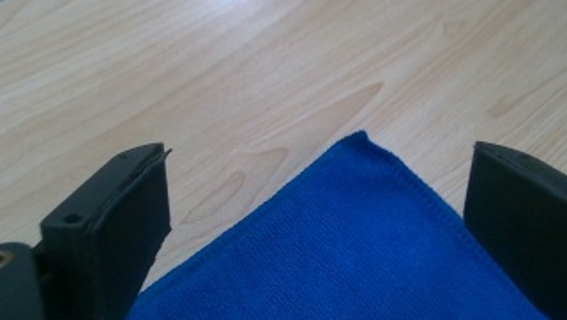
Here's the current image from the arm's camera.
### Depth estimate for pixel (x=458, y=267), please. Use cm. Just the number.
17.3

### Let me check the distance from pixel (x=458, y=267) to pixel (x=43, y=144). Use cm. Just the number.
20.4

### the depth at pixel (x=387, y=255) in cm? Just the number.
17.3

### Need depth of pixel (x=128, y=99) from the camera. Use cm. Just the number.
20.1

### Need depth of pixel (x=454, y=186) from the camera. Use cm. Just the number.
19.3

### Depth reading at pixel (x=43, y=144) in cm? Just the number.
18.5

